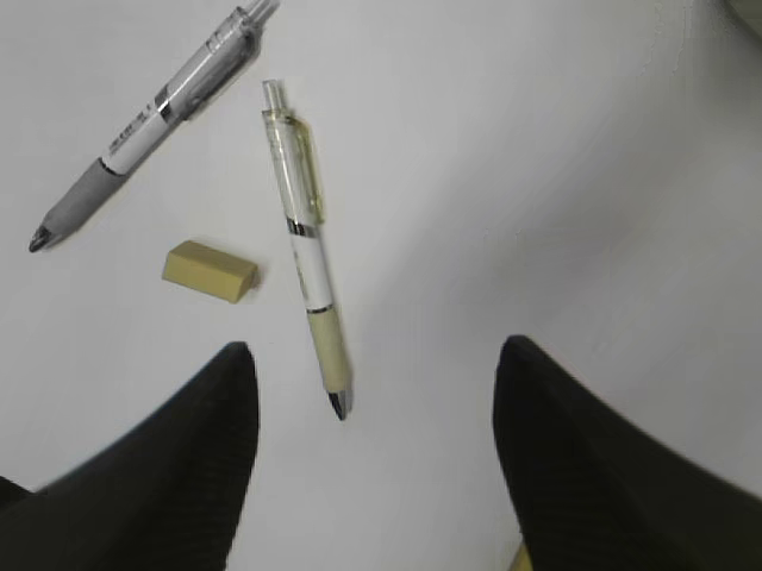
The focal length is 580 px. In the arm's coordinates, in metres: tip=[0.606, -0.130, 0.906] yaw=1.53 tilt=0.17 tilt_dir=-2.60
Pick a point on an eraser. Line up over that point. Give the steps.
Eraser: pixel (211, 269)
Going straight down, the gripper lands at: (400, 237)
Error right in the picture ≈ -0.075 m
Error up in the picture ≈ -0.010 m
Picture right, in the arm's axes = (cos(yaw), sin(yaw)) = (cos(1.53), sin(1.53)) = (0.041, 0.999)
Picture up, in the arm's axes = (-sin(yaw), cos(yaw)) = (-0.999, 0.041)
Move = error right · picture right + error up · picture up = -0.075 · (0.041, 0.999) + (-0.010) · (-0.999, 0.041) = (0.007, -0.075) m
Target = tip + move = (0.606, -0.130) + (0.007, -0.075) = (0.613, -0.205) m
Length of the move = √(0.007² + (-0.075)²) = 0.075 m
Lined up before moving (within 0.02 m)? 0.075 ≥ 0.02, so no
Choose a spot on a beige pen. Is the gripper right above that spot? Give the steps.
Beige pen: pixel (306, 244)
Going straight down, the gripper lands at: (400, 237)
Error right in the picture ≈ -0.038 m
Error up in the picture ≈ -0.003 m
Picture right, in the arm's axes = (cos(yaw), sin(yaw)) = (cos(1.53), sin(1.53)) = (0.041, 0.999)
Picture up, in the arm's axes = (-sin(yaw), cos(yaw)) = (-0.999, 0.041)
Move = error right · picture right + error up · picture up = -0.038 · (0.041, 0.999) + (-0.003) · (-0.999, 0.041) = (0.001, -0.038) m
Target = tip + move = (0.606, -0.130) + (0.001, -0.038) = (0.607, -0.168) m
Length of the move = √(0.001² + (-0.038)²) = 0.038 m
Lined up (within 0.02 m)? 0.038 ≥ 0.02, so no
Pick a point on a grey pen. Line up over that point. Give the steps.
Grey pen: pixel (149, 125)
Going straight down, the gripper lands at: (400, 237)
Error right in the picture ≈ -0.098 m
Error up in the picture ≈ 0.044 m
Picture right, in the arm's axes = (cos(yaw), sin(yaw)) = (cos(1.53), sin(1.53)) = (0.041, 0.999)
Picture up, in the arm's axes = (-sin(yaw), cos(yaw)) = (-0.999, 0.041)
Move = error right · picture right + error up · picture up = -0.098 · (0.041, 0.999) + 0.044 · (-0.999, 0.041) = (-0.048, -0.096) m
Target = tip + move = (0.606, -0.130) + (-0.048, -0.096) = (0.558, -0.226) m
Length of the move = √((-0.048)² + (-0.096)²) = 0.107 m
Lined up before moving (within 0.02 m)? 0.107 ≥ 0.02, so no
